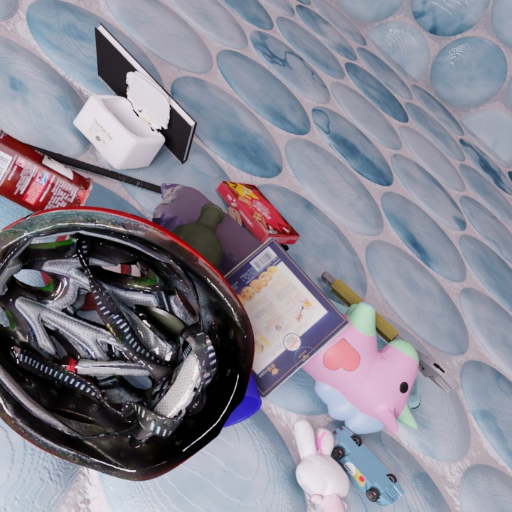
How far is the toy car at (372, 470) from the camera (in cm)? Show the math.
Endpoints: (333, 430), (395, 501)
Real size ≈ 11.8 cm
Size in the image = √((395 - 333)² + (501 - 430)²) = 94 px
Focal length ≈ 650 px
Depth = focal length × real size / size in the image = 650 × 11.8 / 94 = 81.6 cm
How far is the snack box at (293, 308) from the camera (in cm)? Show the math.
Endpoints: (228, 271), (307, 361)
Real size ≈ 14.9 cm
Size in the image = √((307 - 228)² + (361 - 271)²) = 120 px
Depth = focal length × real size / size in the image = 650 × 14.9 / 120 = 80.7 cm
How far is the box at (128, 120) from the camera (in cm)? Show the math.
Endpoints: (98, 152), (164, 91)
Real size ≈ 12.9 cm
Size in the image = √((164 - 98)² + (152 - 91)²) = 90 px
Depth = focal length × real size / size in the image = 650 × 12.9 / 90 = 93.2 cm
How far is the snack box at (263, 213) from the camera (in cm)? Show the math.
Endpoints: (226, 181), (284, 245)
Real size ≈ 14.3 cm
Size in the image = √((284 - 226)² + (245 - 181)²) = 86 px
Depth = focal length × real size / size in the image = 650 × 14.3 / 86 = 108.1 cm
